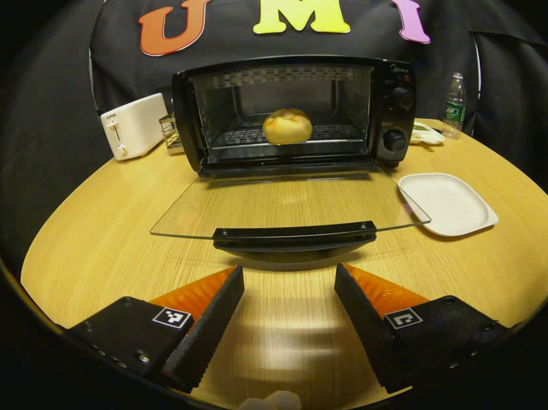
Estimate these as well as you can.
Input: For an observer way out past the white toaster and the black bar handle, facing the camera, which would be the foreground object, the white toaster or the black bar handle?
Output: the white toaster
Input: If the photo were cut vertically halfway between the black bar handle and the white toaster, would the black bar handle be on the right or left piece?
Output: right
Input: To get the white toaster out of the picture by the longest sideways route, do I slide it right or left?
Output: right
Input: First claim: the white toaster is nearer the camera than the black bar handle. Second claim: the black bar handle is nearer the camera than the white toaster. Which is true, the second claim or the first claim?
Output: the second claim
